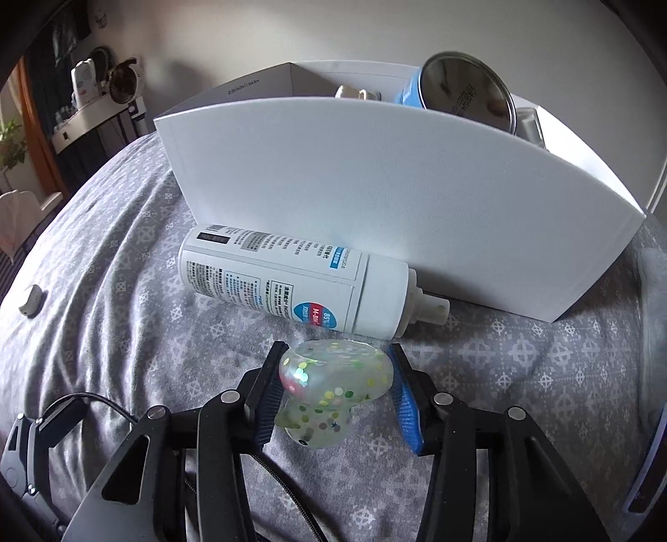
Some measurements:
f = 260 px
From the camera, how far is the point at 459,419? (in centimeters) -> 6 cm from the camera.
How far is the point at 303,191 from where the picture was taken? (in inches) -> Approximately 5 in.
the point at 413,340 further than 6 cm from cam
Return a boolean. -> true
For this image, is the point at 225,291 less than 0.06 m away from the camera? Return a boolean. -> false
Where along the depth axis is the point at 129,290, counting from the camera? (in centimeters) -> It's roughly 16 cm from the lens.
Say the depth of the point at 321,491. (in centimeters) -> The point at 321,491 sits about 9 cm away.
